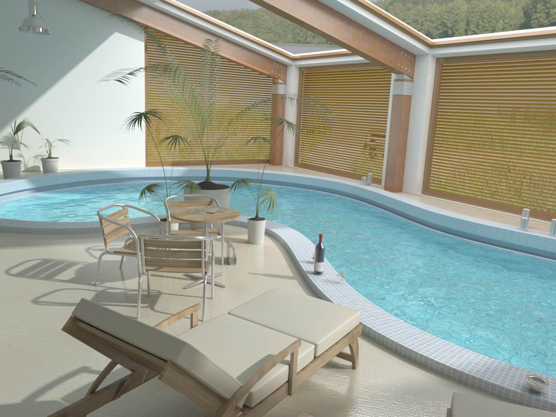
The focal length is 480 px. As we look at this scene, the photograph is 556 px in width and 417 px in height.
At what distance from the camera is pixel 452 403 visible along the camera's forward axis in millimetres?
2328

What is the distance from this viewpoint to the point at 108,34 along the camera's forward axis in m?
12.0

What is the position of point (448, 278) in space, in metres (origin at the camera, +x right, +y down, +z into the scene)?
(2.18, 0.90, 6.17)

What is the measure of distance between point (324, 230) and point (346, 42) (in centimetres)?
387

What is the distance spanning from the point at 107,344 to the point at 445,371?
2.29 metres

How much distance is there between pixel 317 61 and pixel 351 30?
4.02 m

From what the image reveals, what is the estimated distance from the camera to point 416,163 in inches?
426

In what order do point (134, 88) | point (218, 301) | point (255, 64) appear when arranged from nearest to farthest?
point (218, 301) < point (134, 88) < point (255, 64)

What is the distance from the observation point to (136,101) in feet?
41.5

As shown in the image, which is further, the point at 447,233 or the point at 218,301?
the point at 447,233

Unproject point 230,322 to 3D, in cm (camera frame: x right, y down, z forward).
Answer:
(-30, 72, 305)

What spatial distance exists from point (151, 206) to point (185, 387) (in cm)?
795

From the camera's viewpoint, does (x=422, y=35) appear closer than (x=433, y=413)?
No

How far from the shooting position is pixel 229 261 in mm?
5486

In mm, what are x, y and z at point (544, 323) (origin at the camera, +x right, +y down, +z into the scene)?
(2735, 1185, 4944)

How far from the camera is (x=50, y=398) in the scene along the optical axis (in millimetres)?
2902

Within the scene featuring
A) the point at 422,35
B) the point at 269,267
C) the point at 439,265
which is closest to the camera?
the point at 269,267

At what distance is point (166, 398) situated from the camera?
296cm

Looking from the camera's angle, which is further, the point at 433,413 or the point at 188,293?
the point at 188,293

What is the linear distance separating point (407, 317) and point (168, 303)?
2408mm

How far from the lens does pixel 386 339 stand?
374 cm

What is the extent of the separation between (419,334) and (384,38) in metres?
7.76

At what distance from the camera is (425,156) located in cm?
1087
